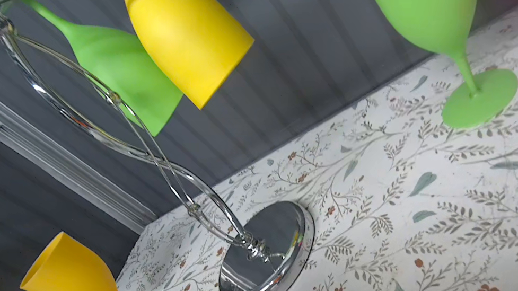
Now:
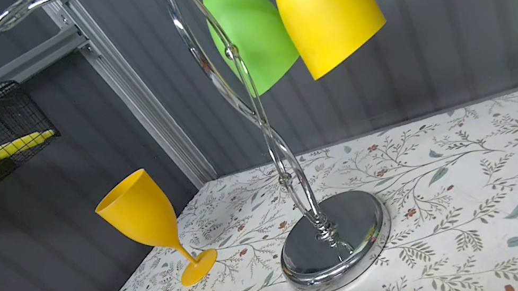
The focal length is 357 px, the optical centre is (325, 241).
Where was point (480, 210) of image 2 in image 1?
[388, 194]
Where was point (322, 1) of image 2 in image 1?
[182, 33]
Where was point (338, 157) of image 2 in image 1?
[263, 171]
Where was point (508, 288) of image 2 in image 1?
[417, 262]
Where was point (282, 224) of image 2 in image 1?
[219, 251]
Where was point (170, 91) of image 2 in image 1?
[85, 144]
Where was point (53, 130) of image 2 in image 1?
out of view
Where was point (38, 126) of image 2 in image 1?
out of view
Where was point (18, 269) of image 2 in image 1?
out of view
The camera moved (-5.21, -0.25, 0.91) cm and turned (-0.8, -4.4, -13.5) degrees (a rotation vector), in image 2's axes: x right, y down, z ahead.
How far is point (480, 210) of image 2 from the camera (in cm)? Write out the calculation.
In image 1: (388, 194)
Lens distortion: small
Corrected for the turn = (388, 194) rotated by (0.8, 4.4, 13.5) degrees = (427, 208)
Disparity in x = 427 − 480 = -53 px
Pixels from centre = 427 − 325 = 102 px
Depth = (focal length × move right − pixels from centre × move ahead) ÷ disparity = (357 × (-5.21) − 102 × 0.91) ÷ (-53) = (-1859.97 − 92.82) ÷ (-53) = -1952.79 ÷ (-53) = 36.8 cm
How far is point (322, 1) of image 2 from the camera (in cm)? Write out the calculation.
In image 1: (182, 33)
Lens distortion: small, but non-square pixels can throw off triangulation
Estimated depth ≈ 29.3 cm
